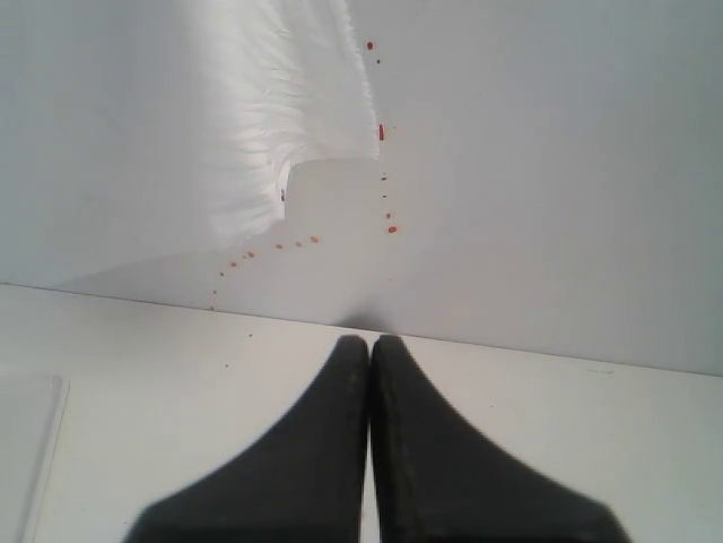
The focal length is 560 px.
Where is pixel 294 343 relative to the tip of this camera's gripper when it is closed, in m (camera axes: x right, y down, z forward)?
(-0.081, 0.080, 0.545)

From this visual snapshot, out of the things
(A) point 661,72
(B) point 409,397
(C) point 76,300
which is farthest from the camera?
(C) point 76,300

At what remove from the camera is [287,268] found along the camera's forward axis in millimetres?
645

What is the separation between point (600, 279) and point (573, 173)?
0.396 ft

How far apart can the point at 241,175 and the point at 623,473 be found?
1.349 ft

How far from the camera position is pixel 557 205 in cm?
52.1

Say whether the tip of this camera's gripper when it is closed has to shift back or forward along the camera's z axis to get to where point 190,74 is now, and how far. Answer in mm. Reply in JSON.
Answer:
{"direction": "forward", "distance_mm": 322}

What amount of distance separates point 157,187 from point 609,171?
16.88 inches

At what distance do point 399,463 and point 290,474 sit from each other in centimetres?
1.4

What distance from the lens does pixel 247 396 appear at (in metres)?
0.59

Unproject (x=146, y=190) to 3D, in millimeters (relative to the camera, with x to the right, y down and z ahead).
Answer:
(-220, -59, 576)

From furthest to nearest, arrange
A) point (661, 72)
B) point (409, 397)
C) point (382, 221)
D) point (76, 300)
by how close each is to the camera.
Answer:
point (76, 300), point (382, 221), point (661, 72), point (409, 397)

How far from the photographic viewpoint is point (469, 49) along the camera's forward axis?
1.513 feet

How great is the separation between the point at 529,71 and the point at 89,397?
1.751 ft

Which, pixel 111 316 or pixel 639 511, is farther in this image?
pixel 111 316

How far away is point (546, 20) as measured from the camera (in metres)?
0.44

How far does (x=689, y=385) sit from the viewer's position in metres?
0.57

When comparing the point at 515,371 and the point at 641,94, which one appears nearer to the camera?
the point at 641,94

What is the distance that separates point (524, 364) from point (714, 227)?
22.8 cm

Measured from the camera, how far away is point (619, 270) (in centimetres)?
54.3

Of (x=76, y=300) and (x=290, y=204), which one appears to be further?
(x=76, y=300)

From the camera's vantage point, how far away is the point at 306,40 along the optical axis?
466mm

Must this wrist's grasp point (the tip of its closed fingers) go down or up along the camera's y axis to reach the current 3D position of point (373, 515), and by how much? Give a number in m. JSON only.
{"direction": "down", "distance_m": 0.184}

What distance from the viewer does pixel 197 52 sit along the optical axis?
0.43 m

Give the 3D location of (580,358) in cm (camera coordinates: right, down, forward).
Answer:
(24.0, 12.0, 61.3)

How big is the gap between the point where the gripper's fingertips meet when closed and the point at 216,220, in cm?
38.8

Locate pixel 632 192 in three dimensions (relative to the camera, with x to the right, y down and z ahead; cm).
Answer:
(24.1, -4.9, 49.8)
